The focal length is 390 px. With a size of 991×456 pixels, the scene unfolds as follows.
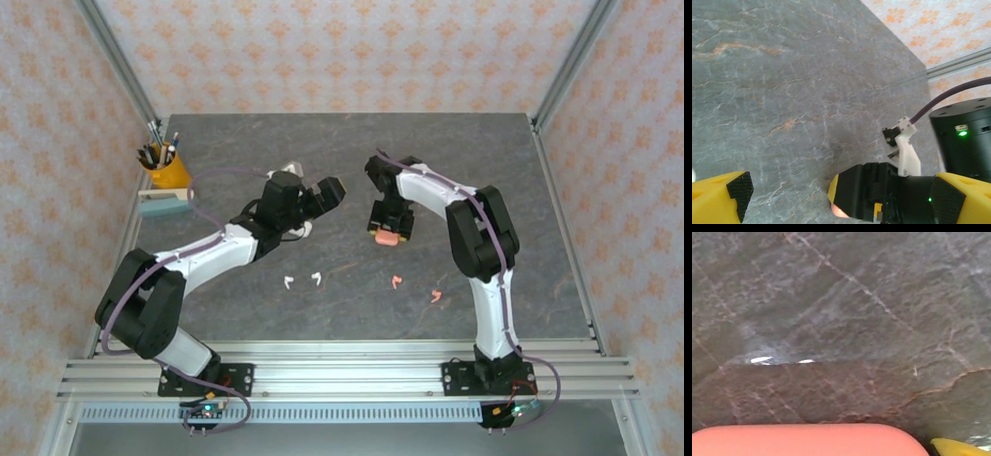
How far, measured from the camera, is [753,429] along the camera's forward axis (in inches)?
3.29

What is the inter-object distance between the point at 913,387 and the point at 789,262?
3.8cm

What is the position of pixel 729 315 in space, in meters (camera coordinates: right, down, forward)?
(-0.022, -0.006, 0.076)

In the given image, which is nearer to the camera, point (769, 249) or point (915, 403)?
point (769, 249)

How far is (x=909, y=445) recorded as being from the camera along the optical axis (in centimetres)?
8.2

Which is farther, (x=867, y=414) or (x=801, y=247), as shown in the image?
(x=867, y=414)

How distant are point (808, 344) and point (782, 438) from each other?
0.064 ft

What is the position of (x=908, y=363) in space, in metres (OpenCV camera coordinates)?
(0.014, 0.004, 0.084)

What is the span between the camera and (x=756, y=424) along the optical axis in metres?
0.091

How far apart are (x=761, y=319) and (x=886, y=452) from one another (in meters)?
0.036

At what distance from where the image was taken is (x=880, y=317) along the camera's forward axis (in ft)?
0.255

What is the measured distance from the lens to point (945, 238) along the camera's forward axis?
0.230 ft

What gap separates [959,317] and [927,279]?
0.011 m

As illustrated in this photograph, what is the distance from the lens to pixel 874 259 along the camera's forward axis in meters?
0.072

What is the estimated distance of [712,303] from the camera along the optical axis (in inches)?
2.93

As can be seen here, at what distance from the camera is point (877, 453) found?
7.8 centimetres

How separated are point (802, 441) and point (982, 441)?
0.044 m

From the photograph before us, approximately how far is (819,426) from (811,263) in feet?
0.115

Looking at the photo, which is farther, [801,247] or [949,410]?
[949,410]

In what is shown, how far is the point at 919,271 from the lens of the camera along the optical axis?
7.3cm

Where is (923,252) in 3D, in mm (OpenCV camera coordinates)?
(15, -17, 71)
